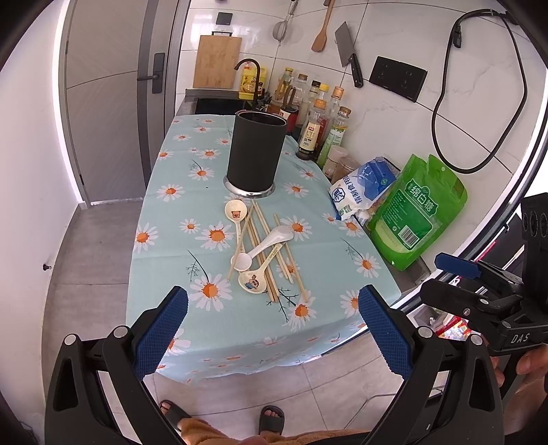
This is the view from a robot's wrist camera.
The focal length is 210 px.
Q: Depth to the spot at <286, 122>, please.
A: 38.8cm
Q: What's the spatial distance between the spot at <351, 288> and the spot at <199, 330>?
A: 25.4cm
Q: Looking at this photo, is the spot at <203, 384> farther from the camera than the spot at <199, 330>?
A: yes
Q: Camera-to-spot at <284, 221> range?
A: 42.1cm
